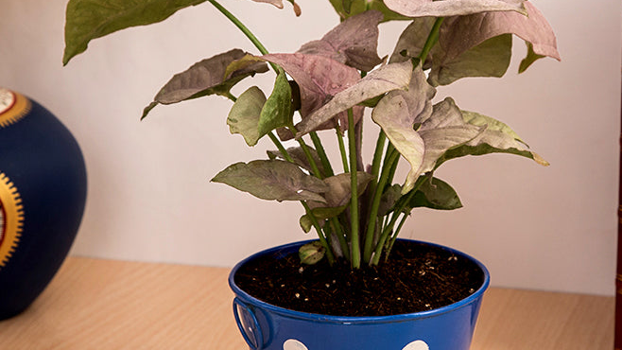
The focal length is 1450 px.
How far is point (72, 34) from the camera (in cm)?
75.5
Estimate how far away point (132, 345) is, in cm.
97.8
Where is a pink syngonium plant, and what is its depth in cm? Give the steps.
Pixel: (347, 78)
Edge pixels: (63, 59), (555, 55)
Size in the image = √((555 - 63)² + (59 - 55)²) = 492 px
Physical size ≈ 25.5 cm
Distance = focal length · physical size / size in the image = 1450 · 25.5 / 492 = 75.2 cm
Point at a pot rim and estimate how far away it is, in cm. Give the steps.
Pixel: (355, 319)
Edge pixels: (233, 290), (484, 290)
Size in the image = 484 - 233 = 251 px
Physical size ≈ 13.3 cm
Distance = focal length · physical size / size in the image = 1450 · 13.3 / 251 = 76.8 cm
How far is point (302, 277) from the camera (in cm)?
79.5
